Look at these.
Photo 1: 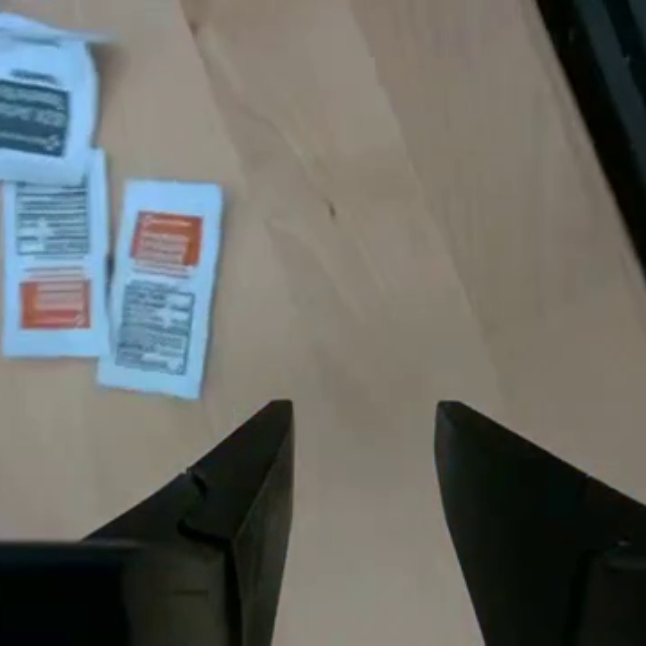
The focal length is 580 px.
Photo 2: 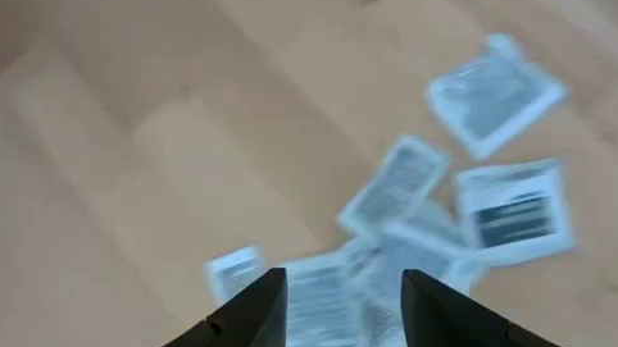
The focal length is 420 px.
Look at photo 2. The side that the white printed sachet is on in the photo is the right.
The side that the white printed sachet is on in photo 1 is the left.
